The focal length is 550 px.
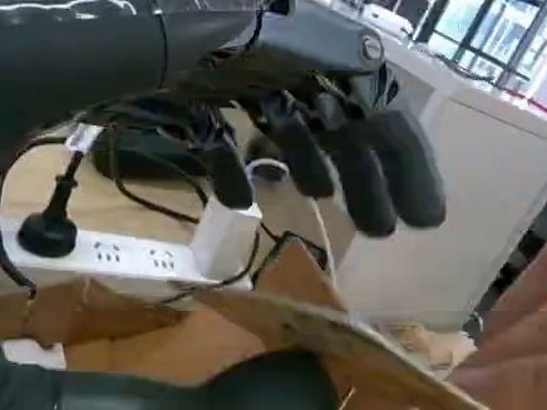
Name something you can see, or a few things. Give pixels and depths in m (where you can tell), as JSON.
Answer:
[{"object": "thin pale card", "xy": [385, 371]}, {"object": "power strip", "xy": [109, 253], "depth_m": 0.404}]

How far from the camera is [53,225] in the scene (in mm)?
381

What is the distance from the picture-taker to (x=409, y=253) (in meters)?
0.452

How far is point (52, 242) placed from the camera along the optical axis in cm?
37.6

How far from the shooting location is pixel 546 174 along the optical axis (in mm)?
441
